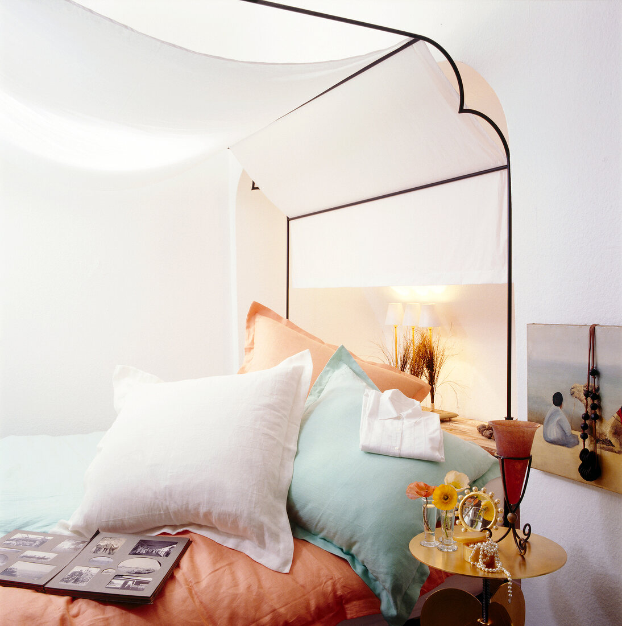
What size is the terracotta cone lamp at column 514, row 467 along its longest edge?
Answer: Maybe 0.33 meters.
